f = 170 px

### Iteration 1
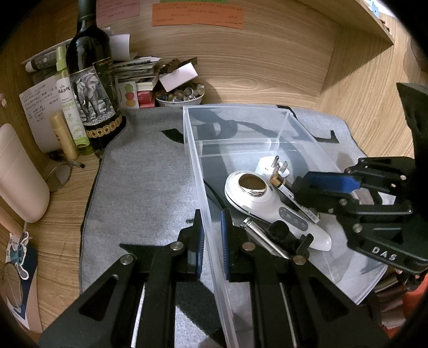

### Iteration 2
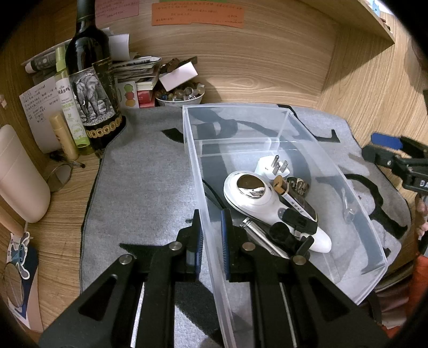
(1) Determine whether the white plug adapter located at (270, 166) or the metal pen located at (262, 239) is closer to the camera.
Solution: The metal pen.
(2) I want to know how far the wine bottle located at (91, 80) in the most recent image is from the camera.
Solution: ~143 mm.
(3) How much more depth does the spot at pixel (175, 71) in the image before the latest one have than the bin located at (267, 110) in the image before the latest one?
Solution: ~59 mm.
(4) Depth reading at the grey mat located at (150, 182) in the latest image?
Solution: ~207 mm.
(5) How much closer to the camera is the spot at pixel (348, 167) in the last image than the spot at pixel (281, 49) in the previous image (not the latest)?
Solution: 53 mm.
